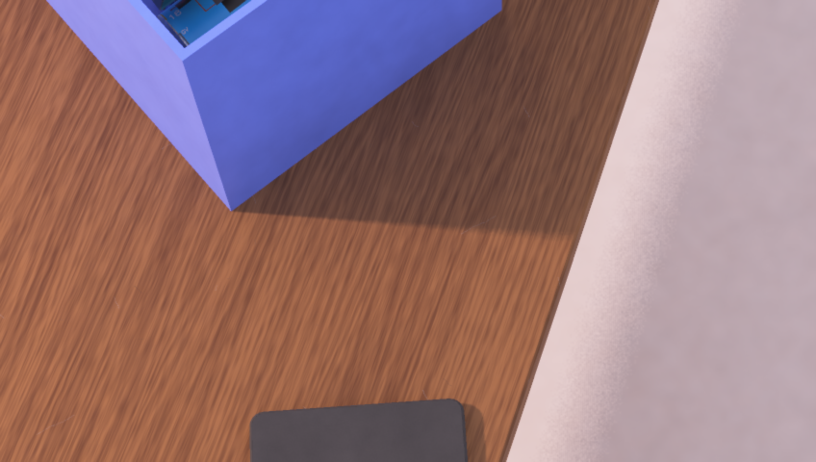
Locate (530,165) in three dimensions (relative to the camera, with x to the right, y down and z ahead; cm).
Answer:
(9.0, -4.8, 140.8)

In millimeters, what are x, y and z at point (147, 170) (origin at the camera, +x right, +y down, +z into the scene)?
(-193, -45, 1424)

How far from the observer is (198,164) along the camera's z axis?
4.572 ft

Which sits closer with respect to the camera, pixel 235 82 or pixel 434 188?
pixel 235 82

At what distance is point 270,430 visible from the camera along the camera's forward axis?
1325mm

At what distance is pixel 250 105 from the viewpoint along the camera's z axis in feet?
4.29

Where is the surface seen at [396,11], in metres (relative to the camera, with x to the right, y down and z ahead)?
(-0.008, -0.155, 1.352)

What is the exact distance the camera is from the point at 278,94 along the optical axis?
1.32 m

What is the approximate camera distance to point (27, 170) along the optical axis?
143.0 centimetres

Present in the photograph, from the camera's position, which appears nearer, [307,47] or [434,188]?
[307,47]

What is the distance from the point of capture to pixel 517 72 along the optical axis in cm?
144.2

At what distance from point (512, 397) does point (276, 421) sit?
0.16m

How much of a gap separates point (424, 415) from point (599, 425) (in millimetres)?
926

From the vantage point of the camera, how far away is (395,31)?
1373mm

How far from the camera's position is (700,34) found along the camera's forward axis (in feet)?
7.97

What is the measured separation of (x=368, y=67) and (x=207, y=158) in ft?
0.44

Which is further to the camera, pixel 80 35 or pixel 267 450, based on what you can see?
pixel 80 35

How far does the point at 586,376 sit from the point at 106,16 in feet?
3.47

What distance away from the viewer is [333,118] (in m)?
1.41

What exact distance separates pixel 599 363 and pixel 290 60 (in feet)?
3.40

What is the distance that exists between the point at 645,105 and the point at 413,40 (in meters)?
1.03
